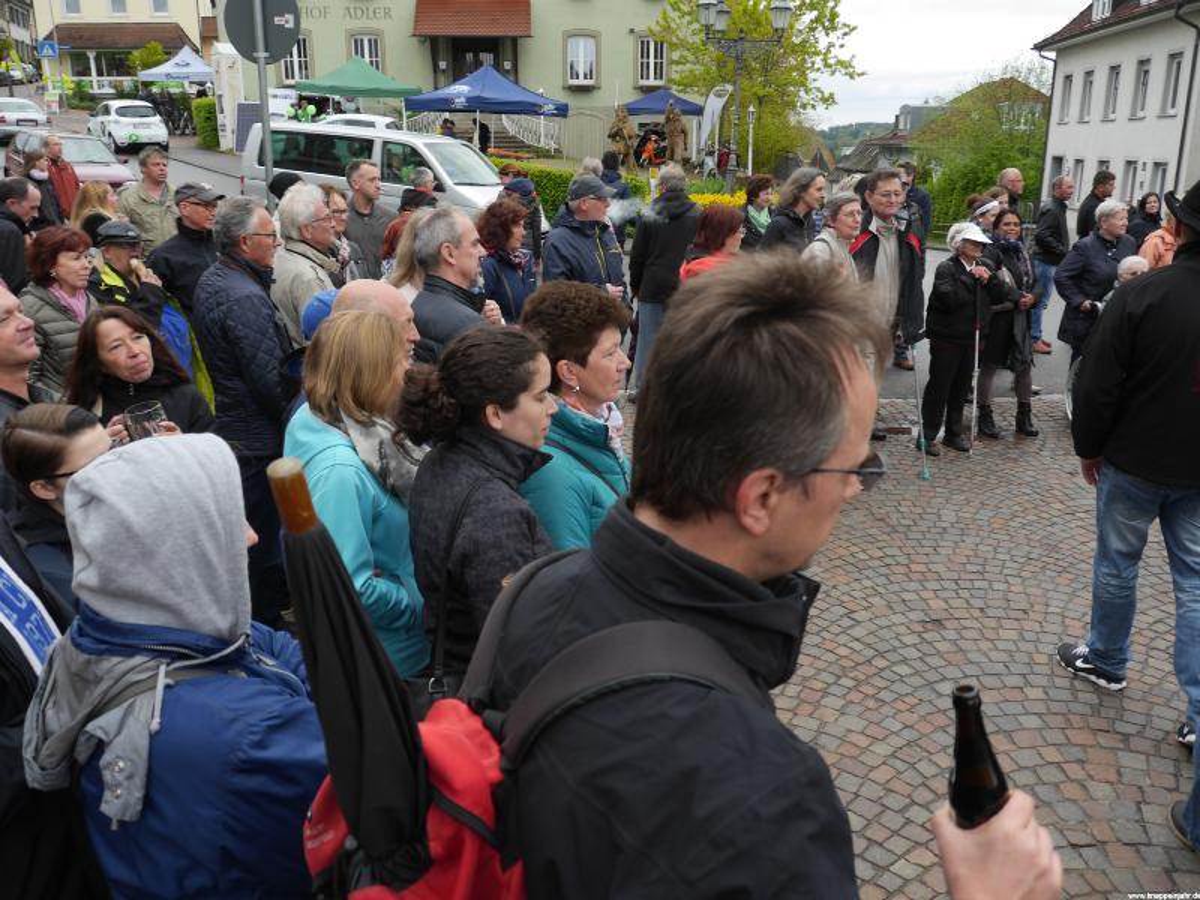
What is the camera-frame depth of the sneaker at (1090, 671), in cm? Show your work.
Edge pixels: (1059, 644), (1119, 691)
Real size across the view ≈ 30.6 cm
Size in the image = √((1119 - 1059)² + (691 - 644)²) = 76 px
Focal length ≈ 970 px
Distance = focal length · real size / size in the image = 970 · 30.6 / 76 = 390.6 cm
